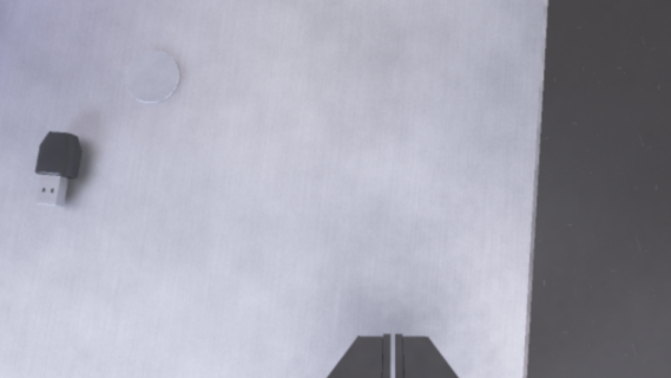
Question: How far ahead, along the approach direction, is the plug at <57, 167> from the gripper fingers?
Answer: 10.5 centimetres

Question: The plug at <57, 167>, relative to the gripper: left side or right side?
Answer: left

